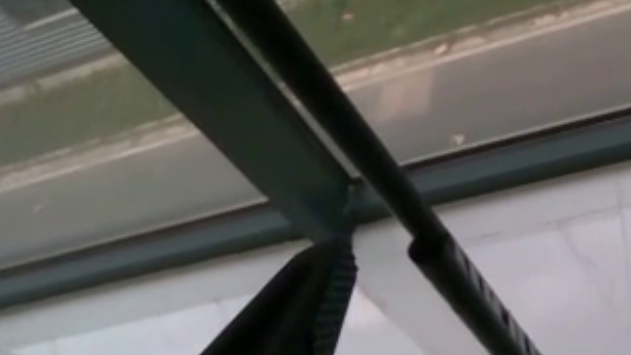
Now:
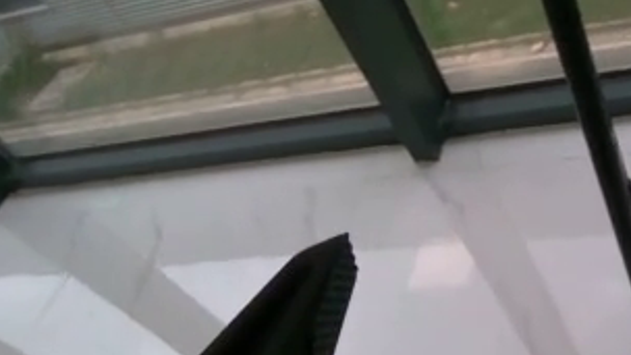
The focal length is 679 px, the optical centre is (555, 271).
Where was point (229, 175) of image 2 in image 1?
[133, 291]
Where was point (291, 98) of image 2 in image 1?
[186, 204]
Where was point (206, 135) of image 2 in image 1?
[101, 252]
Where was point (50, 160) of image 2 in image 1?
out of view
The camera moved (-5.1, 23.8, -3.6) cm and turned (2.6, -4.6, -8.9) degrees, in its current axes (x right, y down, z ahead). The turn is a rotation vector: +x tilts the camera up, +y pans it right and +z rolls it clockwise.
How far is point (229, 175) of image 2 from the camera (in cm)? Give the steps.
Match in image 1: (133, 291)
Lens distortion: small
Corrected for the turn = (133, 291) rotated by (-2.6, 4.6, 8.9) degrees = (204, 262)
Shift in y = 262 - 175 = 87 px
Pixels from centre = 262 - 271 = -9 px
Depth = (focal length · move down - pixels from centre · move ahead) / shift = (679 · 23.8 - (-9) · (-3.6)) / 87 = (16160.2 - 32.4) / 87 = 16127.8 / 87 = 185.4 cm
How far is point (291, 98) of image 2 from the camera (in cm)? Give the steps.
Match in image 1: (186, 204)
Lens distortion: small
Corrected for the turn = (186, 204) rotated by (-2.6, 4.6, 8.9) degrees = (267, 187)
Shift in y = 187 - 98 = 89 px
Pixels from centre = 187 - 271 = -84 px
Depth = (focal length · move down - pixels from centre · move ahead) / shift = (679 · 23.8 - (-84) · (-3.6)) / 89 = (16160.2 - 302.4) / 89 = 15857.8 / 89 = 178.2 cm
